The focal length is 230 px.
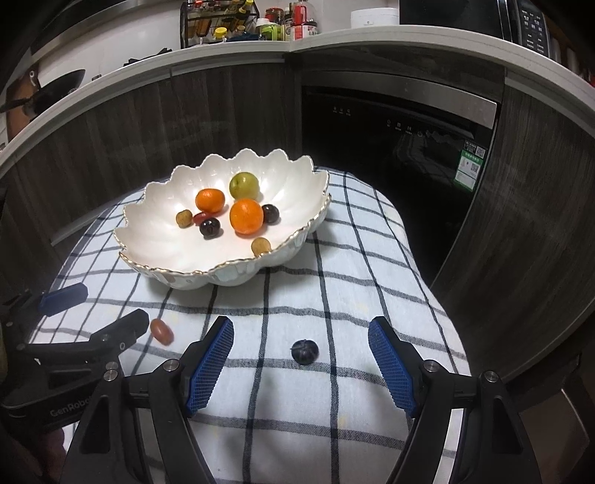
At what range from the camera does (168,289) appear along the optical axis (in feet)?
0.77

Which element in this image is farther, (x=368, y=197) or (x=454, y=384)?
(x=368, y=197)

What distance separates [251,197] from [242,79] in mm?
501

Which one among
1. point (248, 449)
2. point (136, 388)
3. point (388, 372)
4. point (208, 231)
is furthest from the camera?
point (208, 231)

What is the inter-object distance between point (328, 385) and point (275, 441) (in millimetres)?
62

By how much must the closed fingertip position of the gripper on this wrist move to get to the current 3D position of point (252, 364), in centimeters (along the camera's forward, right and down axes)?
(4.6, -4.2, 5.4)

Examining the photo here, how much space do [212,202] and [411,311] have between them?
29.1 cm

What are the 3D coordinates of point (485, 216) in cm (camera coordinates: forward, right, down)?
(30.9, 33.4, -7.4)

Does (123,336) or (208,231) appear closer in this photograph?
(123,336)

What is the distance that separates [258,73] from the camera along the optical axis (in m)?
0.54

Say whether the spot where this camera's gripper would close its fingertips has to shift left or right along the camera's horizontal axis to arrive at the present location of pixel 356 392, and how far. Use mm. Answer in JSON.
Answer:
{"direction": "right", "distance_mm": 43}

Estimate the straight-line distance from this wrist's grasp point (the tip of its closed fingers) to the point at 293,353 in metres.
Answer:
0.06

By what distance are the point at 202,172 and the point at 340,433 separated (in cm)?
40.9

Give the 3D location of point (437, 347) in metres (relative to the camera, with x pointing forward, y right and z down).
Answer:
(0.169, 0.124, 0.082)

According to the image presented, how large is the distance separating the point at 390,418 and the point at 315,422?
57 millimetres

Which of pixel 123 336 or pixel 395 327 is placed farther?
pixel 395 327

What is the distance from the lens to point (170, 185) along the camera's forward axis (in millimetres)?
325

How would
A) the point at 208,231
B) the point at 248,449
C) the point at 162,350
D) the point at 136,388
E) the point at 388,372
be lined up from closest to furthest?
1. the point at 136,388
2. the point at 388,372
3. the point at 248,449
4. the point at 162,350
5. the point at 208,231

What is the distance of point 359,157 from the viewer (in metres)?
0.55

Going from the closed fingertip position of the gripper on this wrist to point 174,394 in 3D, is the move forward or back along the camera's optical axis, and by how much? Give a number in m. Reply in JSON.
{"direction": "back", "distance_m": 0.070}

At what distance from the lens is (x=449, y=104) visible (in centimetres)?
27.3

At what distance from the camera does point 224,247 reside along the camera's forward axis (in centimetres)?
27.6

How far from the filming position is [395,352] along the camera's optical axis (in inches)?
3.32

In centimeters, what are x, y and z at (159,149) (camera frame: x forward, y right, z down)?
(53.6, -42.3, -32.1)

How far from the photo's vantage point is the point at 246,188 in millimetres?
322

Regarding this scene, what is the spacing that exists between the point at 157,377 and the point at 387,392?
0.16 metres

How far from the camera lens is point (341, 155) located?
23.98 inches
